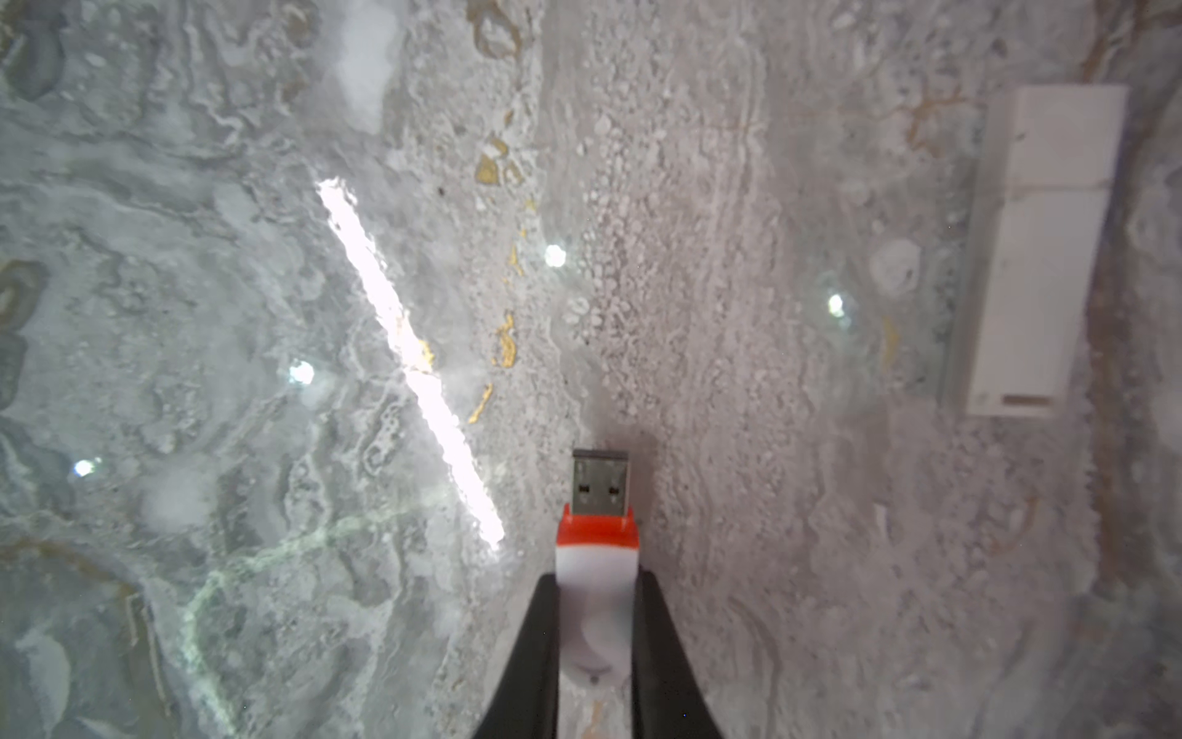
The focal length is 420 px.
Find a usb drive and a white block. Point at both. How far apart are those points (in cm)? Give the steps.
Usb drive: at (597, 555), depth ≈ 8.5 cm
White block: at (1053, 137), depth ≈ 7.3 cm
Offset across the image ≈ 10.9 cm
Depth offset = 8.5 − 7.3 = 1.2 cm
Total distance = √(offset across the image² + depth offset²) = √(10.9² + 1.2²) = 11.0 cm
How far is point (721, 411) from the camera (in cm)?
9.0
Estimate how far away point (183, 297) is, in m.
0.092
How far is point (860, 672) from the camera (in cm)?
10.1
